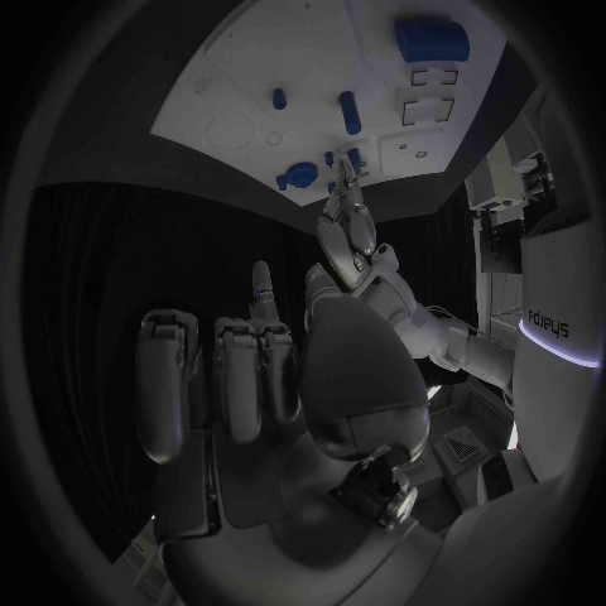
Depth-wise, the spot at pixel (x=351, y=124) or the spot at pixel (x=322, y=187): which comes first?
=> the spot at pixel (x=351, y=124)
What's the range from the camera to the spot at pixel (x=309, y=208)?
=> 0.490 m
Which of these two is further from the camera: the spot at pixel (x=272, y=144), the spot at pixel (x=436, y=201)?
=> the spot at pixel (x=436, y=201)
Roughly how far is the spot at pixel (x=272, y=144) from the spot at pixel (x=309, y=208) in the actual scene?
=> 0.293 m
In this picture, how far from the camera is the spot at pixel (x=317, y=149)?
=> 0.234 m
Determine the distance from the spot at pixel (x=436, y=201) to the spot at pixel (x=322, y=187).
=> 0.441 m
Checking: how far is the spot at pixel (x=298, y=193) from my camera right now?
=> 0.385 m
